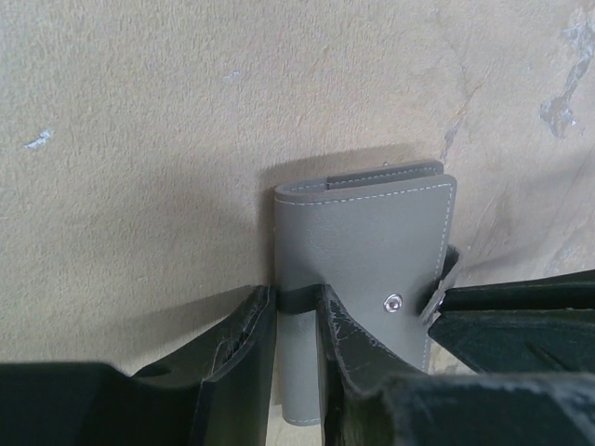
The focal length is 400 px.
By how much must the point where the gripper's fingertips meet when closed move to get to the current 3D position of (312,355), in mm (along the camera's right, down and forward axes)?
(7, 26, 10)

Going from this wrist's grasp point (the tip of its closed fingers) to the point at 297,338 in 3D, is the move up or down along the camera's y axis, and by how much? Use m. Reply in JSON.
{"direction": "down", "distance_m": 0.018}

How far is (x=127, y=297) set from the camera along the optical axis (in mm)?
130

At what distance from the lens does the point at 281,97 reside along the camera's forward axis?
0.432 ft

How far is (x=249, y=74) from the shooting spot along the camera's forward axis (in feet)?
0.409

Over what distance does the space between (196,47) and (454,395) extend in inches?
4.47

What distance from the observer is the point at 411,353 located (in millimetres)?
179

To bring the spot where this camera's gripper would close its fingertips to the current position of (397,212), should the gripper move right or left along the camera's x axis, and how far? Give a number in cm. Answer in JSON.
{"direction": "right", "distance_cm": 3.8}

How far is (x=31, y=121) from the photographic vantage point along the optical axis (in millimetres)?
103

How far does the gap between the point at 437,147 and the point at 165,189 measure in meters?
0.115

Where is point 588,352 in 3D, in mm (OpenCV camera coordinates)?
(99, 44, 130)

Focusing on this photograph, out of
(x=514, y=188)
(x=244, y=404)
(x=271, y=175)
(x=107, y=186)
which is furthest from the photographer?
(x=514, y=188)

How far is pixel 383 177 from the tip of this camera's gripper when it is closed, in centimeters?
5.8

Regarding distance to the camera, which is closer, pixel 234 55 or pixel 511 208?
pixel 234 55

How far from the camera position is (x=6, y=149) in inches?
4.03

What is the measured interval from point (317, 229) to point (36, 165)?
0.083 meters

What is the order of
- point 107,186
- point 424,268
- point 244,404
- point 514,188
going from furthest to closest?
point 514,188 > point 424,268 > point 107,186 > point 244,404

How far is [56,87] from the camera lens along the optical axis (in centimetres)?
10.3

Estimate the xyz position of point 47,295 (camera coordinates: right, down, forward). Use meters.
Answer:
(-0.072, 0.021, 0.118)

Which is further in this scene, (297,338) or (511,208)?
(511,208)

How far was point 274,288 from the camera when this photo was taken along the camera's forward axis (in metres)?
0.142

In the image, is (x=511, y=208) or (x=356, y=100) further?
(x=511, y=208)

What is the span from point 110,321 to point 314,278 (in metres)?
0.069

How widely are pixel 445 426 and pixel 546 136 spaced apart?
22.6cm

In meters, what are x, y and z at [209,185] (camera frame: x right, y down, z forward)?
(-0.028, -0.012, 0.130)

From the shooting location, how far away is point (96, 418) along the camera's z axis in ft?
0.107

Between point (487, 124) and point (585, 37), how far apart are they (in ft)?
0.254
